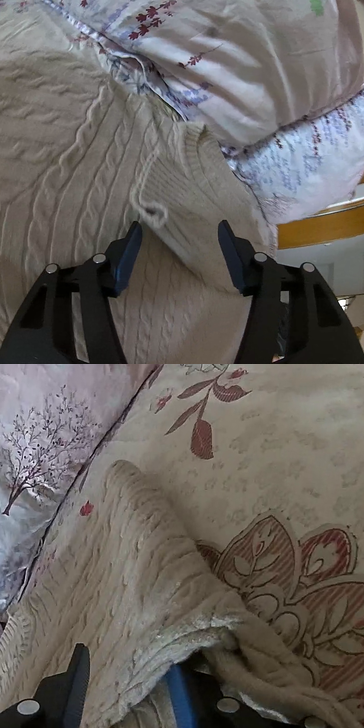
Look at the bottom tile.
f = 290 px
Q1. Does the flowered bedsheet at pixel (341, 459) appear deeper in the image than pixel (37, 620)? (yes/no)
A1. no

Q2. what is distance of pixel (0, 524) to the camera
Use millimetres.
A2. 261 mm from the camera.

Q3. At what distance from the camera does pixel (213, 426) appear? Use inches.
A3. Estimated at 6.9 in.

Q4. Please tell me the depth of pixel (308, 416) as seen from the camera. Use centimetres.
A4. About 12.7 cm from the camera.

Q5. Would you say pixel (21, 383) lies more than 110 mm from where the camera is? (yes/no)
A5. yes

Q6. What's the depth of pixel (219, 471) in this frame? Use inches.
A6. Maybe 6.1 in.

